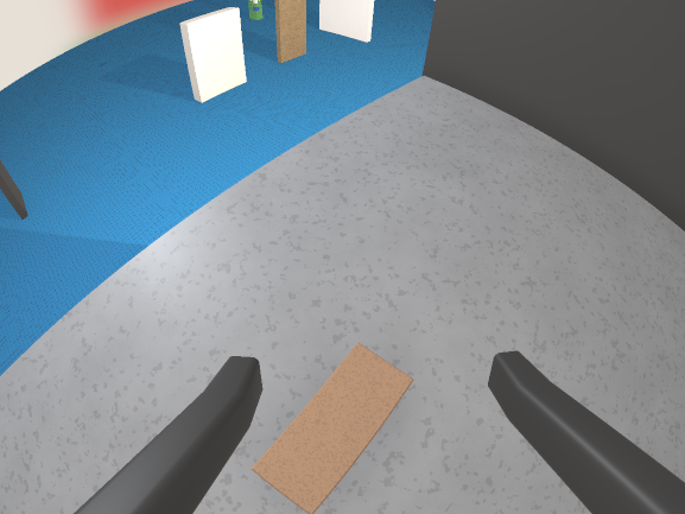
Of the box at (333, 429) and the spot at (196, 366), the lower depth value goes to the box at (333, 429).
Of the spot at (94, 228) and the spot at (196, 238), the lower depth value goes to the spot at (196, 238).
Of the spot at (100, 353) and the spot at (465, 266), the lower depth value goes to the spot at (100, 353).
